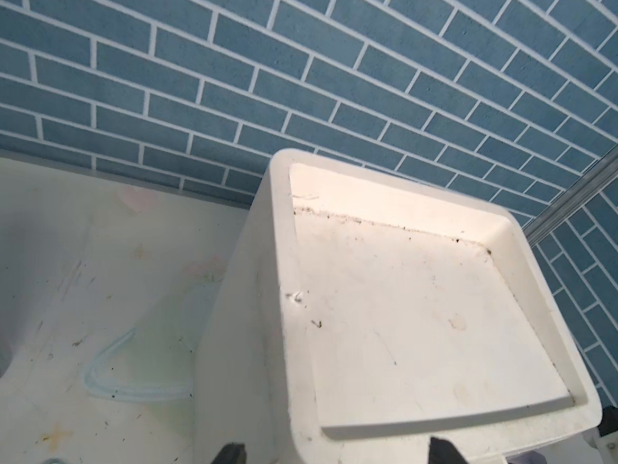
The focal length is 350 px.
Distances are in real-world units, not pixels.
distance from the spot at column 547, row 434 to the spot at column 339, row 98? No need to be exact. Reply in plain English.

Straight-line distance, the spot at column 547, row 434 to the spot at column 339, row 98: 44 centimetres.

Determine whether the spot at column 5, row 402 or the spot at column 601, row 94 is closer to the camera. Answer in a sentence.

Depth-wise, of the spot at column 5, row 402 and the spot at column 601, row 94, the nearer is the spot at column 5, row 402.

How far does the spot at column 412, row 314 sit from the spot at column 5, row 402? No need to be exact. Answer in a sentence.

The actual distance between the spot at column 5, row 402 and the spot at column 412, row 314 is close to 37 centimetres.

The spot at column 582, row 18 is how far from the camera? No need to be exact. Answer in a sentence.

The camera is separated from the spot at column 582, row 18 by 48 centimetres.

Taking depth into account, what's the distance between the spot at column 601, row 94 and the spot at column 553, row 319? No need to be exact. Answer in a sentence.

The 3D distance between the spot at column 601, row 94 and the spot at column 553, row 319 comes to 49 centimetres.

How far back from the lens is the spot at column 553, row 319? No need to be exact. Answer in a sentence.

The distance between the camera and the spot at column 553, row 319 comes out to 29 centimetres.

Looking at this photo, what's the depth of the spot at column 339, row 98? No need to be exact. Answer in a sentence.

The spot at column 339, row 98 sits 52 centimetres from the camera.

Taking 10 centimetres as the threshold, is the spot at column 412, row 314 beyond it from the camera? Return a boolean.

true

